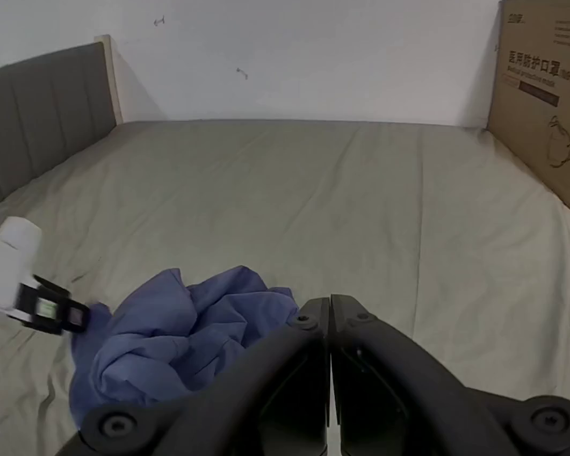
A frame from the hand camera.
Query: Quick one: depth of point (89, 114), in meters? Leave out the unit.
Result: 0.960
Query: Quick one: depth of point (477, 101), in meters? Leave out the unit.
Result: 0.873
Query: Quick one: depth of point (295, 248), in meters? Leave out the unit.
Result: 0.478
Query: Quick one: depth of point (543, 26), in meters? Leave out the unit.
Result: 0.470
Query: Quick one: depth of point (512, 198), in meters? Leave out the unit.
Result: 0.531
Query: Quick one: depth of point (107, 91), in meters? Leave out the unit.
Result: 1.033
